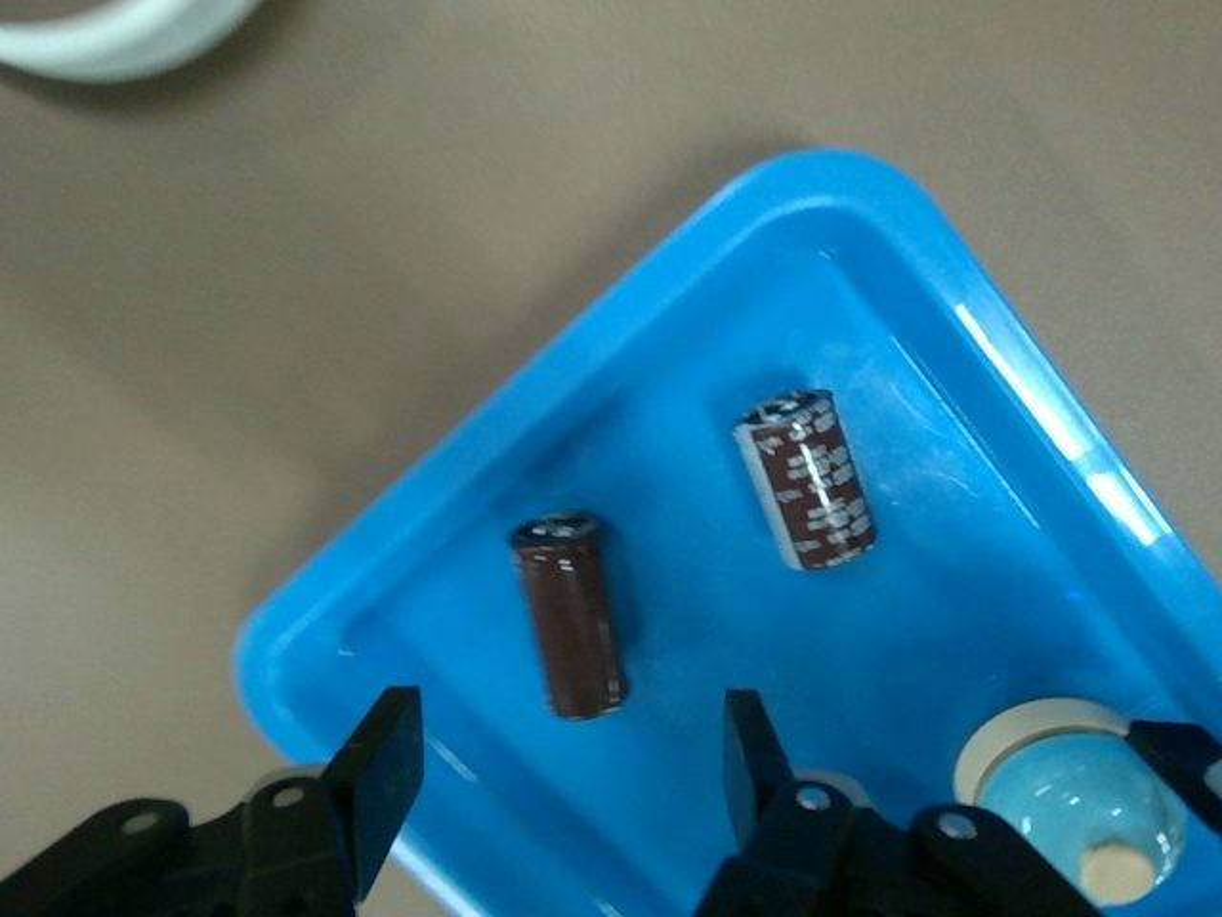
The real-world width of the brown capacitor at 571,614 is close to 2.3 centimetres.
The true length of the brown capacitor at 571,614, not its pixel size, is 6.4 centimetres.
Relative to the camera, the brown capacitor at 571,614 sits at a depth of 22.5 centimetres.
